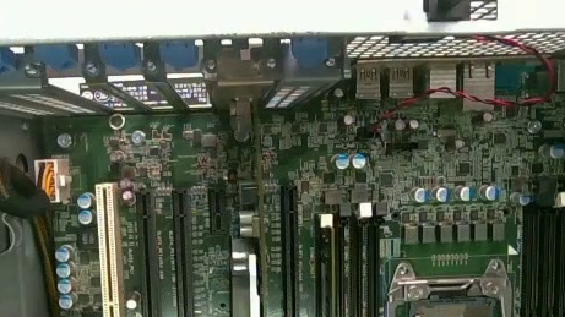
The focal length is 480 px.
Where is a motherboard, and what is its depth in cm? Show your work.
Position in the image: (352, 233)
Edge pixels: (54, 227), (528, 243)
Apparent size = sqrt((528 - 54)^2 + (243 - 227)^2) = 474 px
Actual size ≈ 27.7 cm
Distance = focal length * actual size / apparent size = 480 * 27.7 / 474 = 28.1 cm
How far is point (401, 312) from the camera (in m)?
0.285
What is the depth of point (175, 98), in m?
0.219
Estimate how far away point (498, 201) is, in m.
0.280
